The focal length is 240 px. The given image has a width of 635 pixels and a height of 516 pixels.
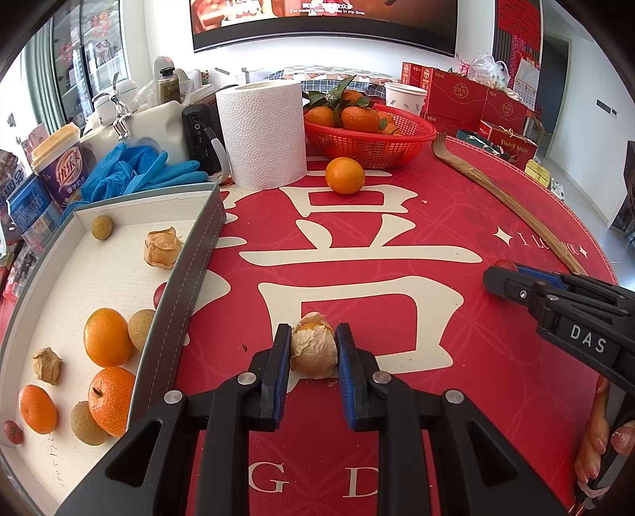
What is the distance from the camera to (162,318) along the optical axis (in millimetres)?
103

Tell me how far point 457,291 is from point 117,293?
0.251 meters

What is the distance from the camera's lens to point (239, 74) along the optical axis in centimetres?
117.5

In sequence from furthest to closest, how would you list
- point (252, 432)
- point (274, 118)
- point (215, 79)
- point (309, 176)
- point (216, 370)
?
point (215, 79), point (309, 176), point (274, 118), point (216, 370), point (252, 432)

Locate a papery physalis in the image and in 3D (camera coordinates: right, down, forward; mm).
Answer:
[313, 351], at (1, 34, 101)

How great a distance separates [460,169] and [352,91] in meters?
0.167

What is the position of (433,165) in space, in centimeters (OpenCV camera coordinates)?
(15.8, -13.6, 26.5)

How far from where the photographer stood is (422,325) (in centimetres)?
13.2

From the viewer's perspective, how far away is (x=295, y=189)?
22.1cm

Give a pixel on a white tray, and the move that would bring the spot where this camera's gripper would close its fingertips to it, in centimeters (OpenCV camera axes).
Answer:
(186, 274), offset (-7.5, -3.3, 0.2)

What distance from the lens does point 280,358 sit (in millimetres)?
88

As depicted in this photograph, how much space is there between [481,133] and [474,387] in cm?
153.1

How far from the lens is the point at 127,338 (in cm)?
10.7

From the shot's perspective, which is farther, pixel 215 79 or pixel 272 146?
pixel 215 79

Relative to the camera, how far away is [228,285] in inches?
6.02

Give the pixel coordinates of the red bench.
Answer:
[397, 222]

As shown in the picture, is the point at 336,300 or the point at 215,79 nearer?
the point at 336,300

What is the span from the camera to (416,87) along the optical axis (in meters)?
0.302

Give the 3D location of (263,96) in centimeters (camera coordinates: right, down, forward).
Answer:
(-3.8, -13.8, 15.4)

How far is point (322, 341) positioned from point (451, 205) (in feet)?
0.652
